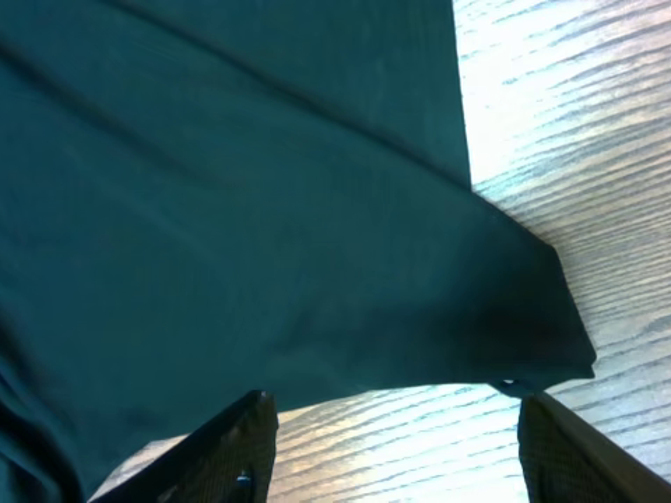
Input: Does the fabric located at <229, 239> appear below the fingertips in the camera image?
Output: No.
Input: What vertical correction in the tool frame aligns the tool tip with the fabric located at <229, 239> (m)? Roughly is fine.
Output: You'd move 0.03 m down.
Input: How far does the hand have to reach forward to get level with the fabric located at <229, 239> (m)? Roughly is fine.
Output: Around 0.17 m to go.
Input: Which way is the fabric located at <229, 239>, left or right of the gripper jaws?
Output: Left, that's it.
